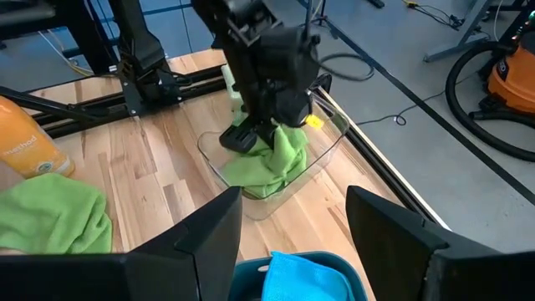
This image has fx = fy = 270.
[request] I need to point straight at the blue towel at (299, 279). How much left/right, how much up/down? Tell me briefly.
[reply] It needs 2.3 cm right and 21.5 cm down.
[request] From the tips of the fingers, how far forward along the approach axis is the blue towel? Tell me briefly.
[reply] Estimated 16.5 cm.
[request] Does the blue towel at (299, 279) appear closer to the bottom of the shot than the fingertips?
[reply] Yes.
